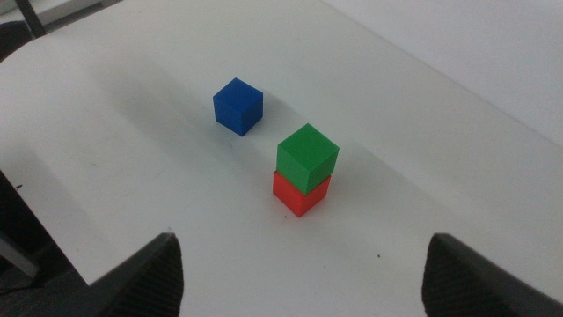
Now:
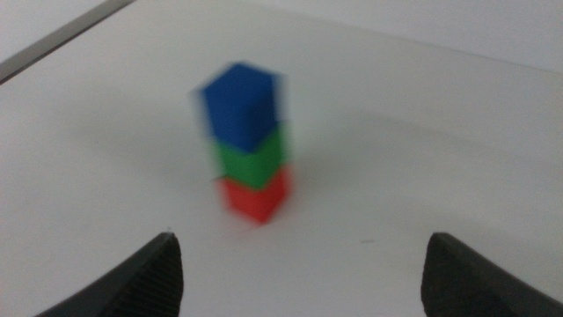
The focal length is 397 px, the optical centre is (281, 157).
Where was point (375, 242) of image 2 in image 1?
[382, 260]
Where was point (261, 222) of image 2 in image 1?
[298, 215]
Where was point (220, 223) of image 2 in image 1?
[265, 205]
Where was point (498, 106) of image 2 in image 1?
[520, 174]
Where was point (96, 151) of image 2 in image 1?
[176, 109]
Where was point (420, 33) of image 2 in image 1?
[478, 85]
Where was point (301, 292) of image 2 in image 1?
[315, 281]
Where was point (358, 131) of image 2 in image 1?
[396, 160]
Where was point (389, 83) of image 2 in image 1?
[436, 123]
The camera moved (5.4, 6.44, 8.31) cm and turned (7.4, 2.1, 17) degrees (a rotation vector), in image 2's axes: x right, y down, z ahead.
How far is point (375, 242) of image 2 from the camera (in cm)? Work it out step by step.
In image 1: (382, 260)
Lens distortion: small
With the camera's turn undone = (382, 260) rotated by (-7.4, -2.1, -17) degrees = (404, 281)
Disparity in y = 281 - 242 = 39 px
Pixels from centre = 281 - 157 = 124 px
Depth = (focal length * move down - pixels from centre * move ahead) / disparity = (397 * 6.44 - 124 * 8.31) / 39 = (2556.68 - 1030.44) / 39 = 1526.24 / 39 = 39.1 cm
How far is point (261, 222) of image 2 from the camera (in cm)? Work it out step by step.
In image 1: (298, 215)
Lens distortion: small
With the camera's turn undone = (298, 215) rotated by (-7.4, -2.1, -17) degrees = (308, 262)
Disparity in x = 308 - 261 = 47 px
Pixels from centre = 308 - 281 = 27 px
Depth = (focal length * move right - pixels from centre * move ahead) / disparity = (397 * 5.4 - 27 * 8.31) / 47 = (2143.8 - 224.37) / 47 = 1919.43 / 47 = 40.8 cm
